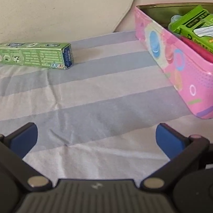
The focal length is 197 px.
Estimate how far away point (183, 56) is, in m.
0.217
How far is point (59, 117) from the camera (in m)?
0.237
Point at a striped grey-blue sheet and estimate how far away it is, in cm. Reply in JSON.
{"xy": [74, 99], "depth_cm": 26.3}
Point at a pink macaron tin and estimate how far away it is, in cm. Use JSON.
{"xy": [192, 78], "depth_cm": 20.2}
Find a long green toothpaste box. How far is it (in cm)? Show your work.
Location: (34, 59)
Endpoints: (32, 66), (32, 42)
Size in pixels = 66 - 42 = 24 px
Physical size ≈ 4.6 cm
Distance from the camera = focal length · physical size / size in pixels = 197 · 4.6 / 24 = 37.8 cm
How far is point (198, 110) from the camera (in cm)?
20.2
